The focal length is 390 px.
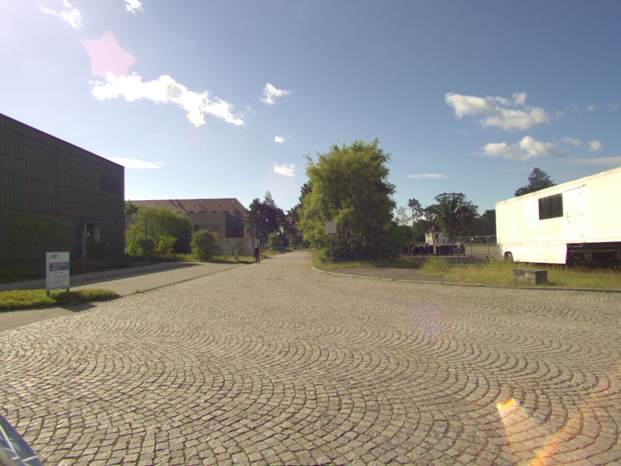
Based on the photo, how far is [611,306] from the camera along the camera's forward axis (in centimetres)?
918

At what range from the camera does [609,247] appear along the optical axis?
16.2 m

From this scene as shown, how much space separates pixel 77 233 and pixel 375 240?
2630 centimetres

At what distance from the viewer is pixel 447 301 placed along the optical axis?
1043 centimetres

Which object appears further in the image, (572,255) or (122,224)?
(122,224)

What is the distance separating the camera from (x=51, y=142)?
3097 cm

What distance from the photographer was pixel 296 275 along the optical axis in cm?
2061

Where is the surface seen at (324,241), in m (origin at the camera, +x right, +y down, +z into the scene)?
(1.04, 0.61, 29.06)

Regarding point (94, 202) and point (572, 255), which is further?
point (94, 202)

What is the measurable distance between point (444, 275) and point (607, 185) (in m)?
6.41

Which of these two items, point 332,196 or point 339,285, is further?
point 332,196

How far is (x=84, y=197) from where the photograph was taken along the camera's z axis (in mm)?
35355

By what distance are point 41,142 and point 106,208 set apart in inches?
412

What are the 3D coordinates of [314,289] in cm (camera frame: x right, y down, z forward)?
(15, 191, 1354)

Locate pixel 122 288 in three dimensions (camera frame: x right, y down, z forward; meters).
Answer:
(-6.89, 1.99, 14.14)

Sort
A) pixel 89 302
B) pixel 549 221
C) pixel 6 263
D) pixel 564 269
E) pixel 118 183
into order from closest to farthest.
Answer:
1. pixel 89 302
2. pixel 564 269
3. pixel 549 221
4. pixel 6 263
5. pixel 118 183

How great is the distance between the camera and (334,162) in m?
26.9

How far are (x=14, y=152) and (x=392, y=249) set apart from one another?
27.1 meters

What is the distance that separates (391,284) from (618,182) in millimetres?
8315

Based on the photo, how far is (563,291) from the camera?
1154 centimetres

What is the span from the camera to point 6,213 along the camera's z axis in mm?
26090

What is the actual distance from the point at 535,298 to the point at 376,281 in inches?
262

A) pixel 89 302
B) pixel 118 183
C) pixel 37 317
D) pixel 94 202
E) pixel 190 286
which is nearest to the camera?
pixel 37 317
